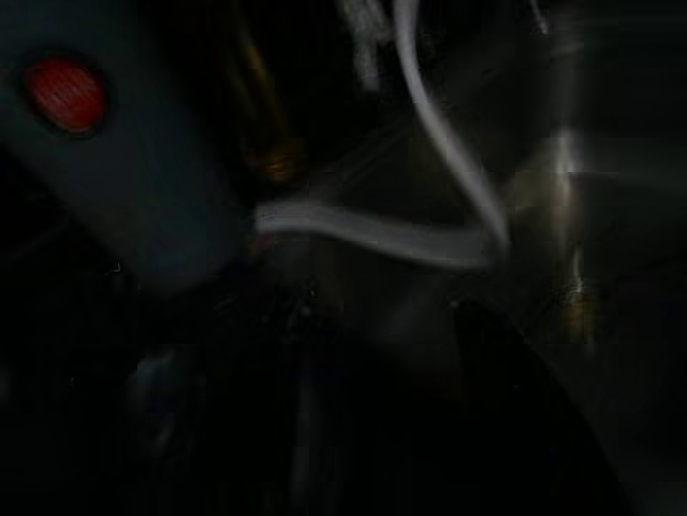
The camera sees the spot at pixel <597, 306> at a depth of 463 millimeters.
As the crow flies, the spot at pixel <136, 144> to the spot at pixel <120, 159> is 13 millimeters.
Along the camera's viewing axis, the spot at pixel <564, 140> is 590 millimeters out.
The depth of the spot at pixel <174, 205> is 284 millimeters.
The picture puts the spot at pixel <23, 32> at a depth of 204 millimeters.
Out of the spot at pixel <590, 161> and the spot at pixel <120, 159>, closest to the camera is the spot at pixel <120, 159>.
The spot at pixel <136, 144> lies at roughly 254 millimeters from the camera.
